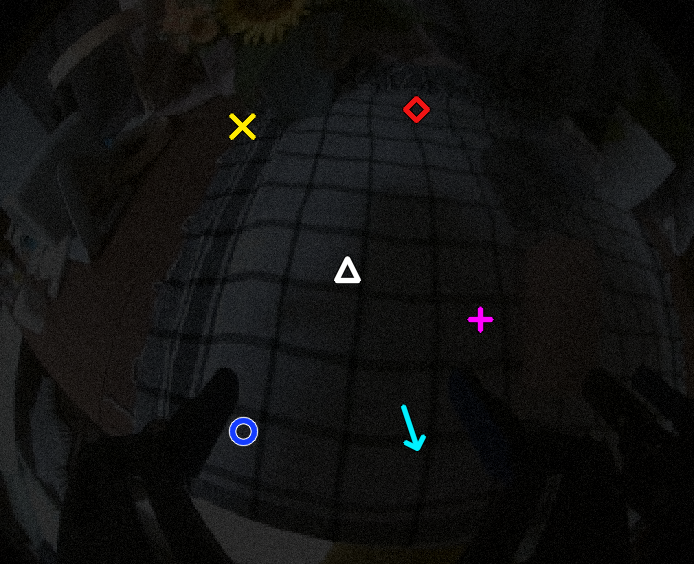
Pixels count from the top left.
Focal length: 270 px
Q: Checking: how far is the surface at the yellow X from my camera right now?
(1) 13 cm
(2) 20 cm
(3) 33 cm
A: (3)
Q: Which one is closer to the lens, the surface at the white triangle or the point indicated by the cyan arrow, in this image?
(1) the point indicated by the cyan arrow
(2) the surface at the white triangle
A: (1)
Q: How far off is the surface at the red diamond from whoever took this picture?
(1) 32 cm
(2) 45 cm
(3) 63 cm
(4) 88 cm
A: (1)
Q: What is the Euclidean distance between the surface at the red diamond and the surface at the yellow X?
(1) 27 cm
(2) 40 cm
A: (1)
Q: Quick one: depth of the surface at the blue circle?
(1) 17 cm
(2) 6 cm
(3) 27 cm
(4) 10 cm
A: (1)
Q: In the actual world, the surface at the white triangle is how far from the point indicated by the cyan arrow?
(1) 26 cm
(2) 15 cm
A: (2)
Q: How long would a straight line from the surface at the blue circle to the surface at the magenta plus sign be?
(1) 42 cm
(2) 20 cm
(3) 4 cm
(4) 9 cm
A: (2)
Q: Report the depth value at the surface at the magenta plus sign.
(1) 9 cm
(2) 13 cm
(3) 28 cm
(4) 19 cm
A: (4)
